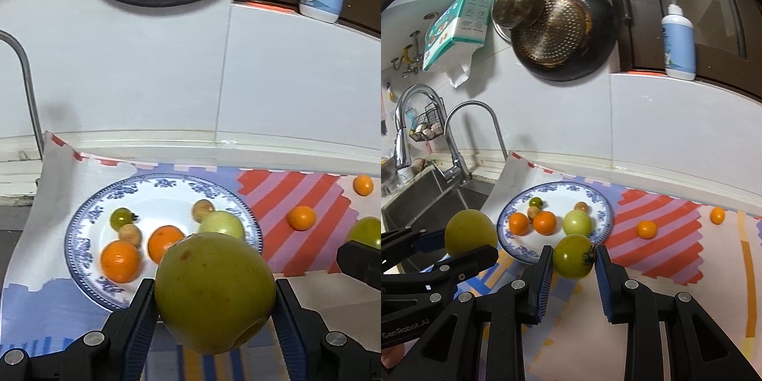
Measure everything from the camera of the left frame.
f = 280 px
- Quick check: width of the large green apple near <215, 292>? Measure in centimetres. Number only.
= 4.5
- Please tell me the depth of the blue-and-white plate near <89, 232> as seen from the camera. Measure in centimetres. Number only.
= 29.6
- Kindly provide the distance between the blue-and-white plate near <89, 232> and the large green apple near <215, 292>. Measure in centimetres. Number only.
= 24.8
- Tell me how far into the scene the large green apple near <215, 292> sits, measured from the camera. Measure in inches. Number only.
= 3.6
